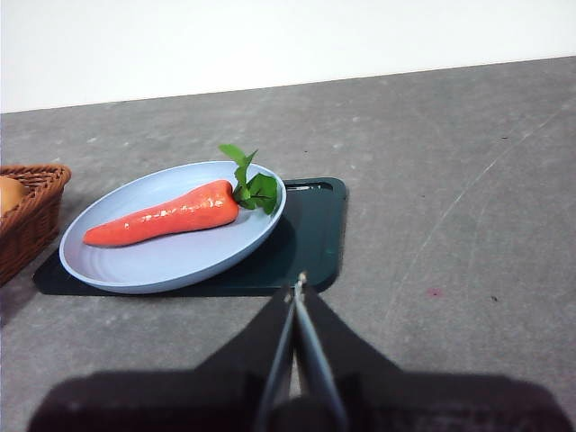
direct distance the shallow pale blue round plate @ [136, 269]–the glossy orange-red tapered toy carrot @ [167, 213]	55 millimetres
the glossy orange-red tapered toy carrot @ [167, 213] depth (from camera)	363 millimetres
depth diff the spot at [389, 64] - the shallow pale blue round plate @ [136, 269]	378 millimetres
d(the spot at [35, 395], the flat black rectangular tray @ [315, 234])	232 millimetres
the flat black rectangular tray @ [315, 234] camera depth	358 millimetres
